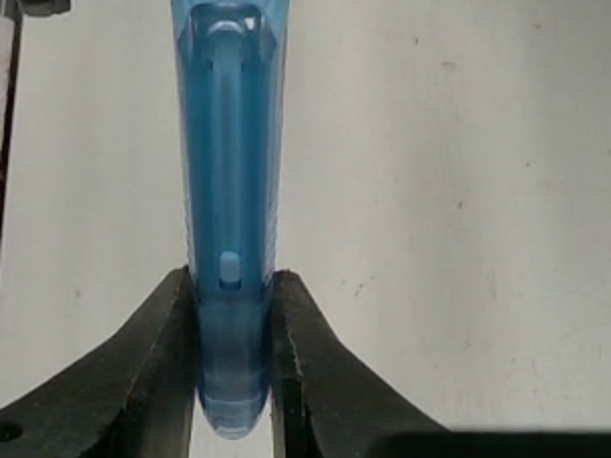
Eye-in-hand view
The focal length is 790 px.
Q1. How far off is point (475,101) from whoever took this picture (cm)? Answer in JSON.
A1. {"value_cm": 35.1}

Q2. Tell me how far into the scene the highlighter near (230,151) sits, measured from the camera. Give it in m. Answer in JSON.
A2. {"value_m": 0.097}

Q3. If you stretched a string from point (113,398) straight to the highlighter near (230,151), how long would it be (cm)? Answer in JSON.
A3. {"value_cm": 3.3}

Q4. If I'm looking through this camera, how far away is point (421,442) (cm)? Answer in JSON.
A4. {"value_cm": 3.5}

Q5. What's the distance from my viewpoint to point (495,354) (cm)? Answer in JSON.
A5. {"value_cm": 31.6}

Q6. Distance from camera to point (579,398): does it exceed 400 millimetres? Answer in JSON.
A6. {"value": false}

